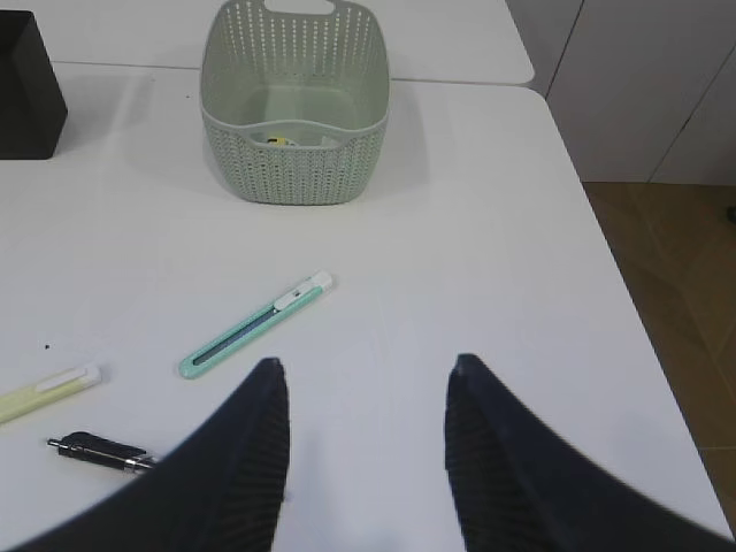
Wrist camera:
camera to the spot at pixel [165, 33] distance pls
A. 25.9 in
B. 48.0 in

A.

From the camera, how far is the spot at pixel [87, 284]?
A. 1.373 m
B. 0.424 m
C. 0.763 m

B.

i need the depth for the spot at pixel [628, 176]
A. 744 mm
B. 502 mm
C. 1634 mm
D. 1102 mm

C.

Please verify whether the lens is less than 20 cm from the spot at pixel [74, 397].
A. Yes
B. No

B.

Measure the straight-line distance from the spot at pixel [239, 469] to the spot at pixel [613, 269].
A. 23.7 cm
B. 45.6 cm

B.

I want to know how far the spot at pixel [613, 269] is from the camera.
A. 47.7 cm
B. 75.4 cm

A.

